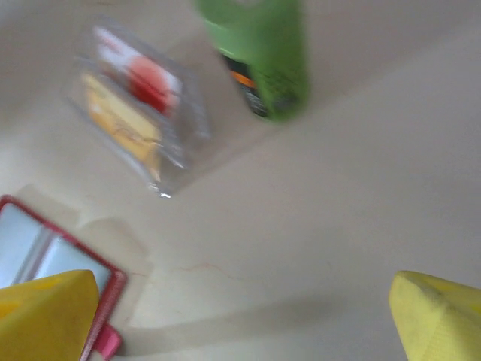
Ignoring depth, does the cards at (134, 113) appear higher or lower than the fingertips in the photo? higher
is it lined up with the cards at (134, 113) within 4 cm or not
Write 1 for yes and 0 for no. 0
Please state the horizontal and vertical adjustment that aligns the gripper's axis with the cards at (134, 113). left by 7.5 cm / up by 2.3 cm
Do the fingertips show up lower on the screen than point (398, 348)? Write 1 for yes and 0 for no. 0
